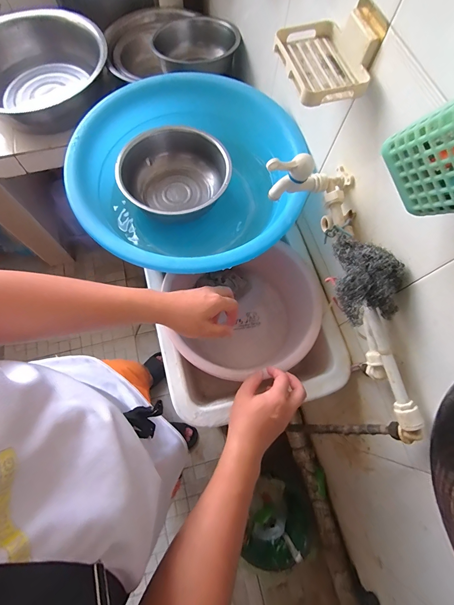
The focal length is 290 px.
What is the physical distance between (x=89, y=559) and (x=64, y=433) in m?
0.09

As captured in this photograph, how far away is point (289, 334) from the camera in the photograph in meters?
0.67

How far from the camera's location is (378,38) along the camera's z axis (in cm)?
33.3

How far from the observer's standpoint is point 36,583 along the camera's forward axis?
7.01 inches

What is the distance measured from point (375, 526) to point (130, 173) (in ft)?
3.00

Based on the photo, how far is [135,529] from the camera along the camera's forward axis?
0.870ft

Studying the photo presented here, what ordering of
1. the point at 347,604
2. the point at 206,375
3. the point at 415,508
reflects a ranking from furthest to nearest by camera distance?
the point at 347,604 → the point at 206,375 → the point at 415,508

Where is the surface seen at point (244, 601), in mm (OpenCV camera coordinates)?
(57, 1049, 1069)

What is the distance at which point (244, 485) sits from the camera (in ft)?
1.21

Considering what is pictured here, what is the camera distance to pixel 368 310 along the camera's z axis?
43.4cm

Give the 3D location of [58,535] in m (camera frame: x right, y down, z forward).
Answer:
(-0.118, 0.162, 0.203)

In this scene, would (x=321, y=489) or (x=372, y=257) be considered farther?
(x=321, y=489)

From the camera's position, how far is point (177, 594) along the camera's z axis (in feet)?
1.01

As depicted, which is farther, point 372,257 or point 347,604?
point 347,604

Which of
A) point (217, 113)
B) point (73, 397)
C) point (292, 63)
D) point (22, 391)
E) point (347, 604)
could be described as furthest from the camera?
point (347, 604)

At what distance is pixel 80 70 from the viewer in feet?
2.91

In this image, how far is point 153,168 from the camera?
2.040 ft

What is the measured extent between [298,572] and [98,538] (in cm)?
126.4

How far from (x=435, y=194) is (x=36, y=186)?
50.63 inches

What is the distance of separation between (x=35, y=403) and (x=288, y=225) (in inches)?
16.68

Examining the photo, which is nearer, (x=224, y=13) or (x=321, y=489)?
(x=224, y=13)

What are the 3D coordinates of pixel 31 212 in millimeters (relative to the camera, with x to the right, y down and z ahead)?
(-804, -373, 1142)

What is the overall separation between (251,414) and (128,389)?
258 mm
